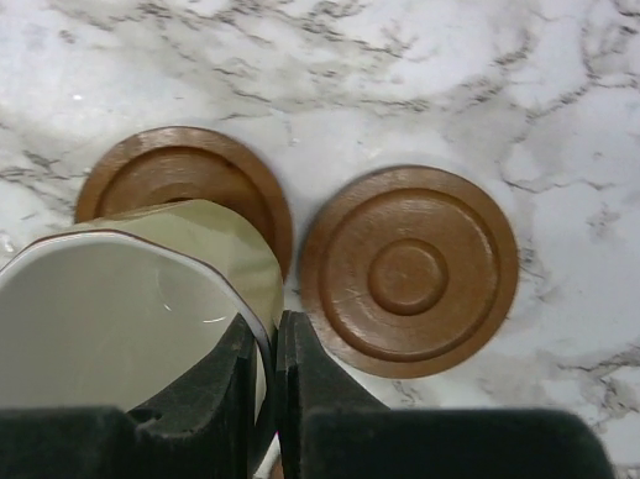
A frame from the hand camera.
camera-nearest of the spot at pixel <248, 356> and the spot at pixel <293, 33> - the spot at pixel <248, 356>
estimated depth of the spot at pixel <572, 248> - 26 cm
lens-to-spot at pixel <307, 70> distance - 23 cm
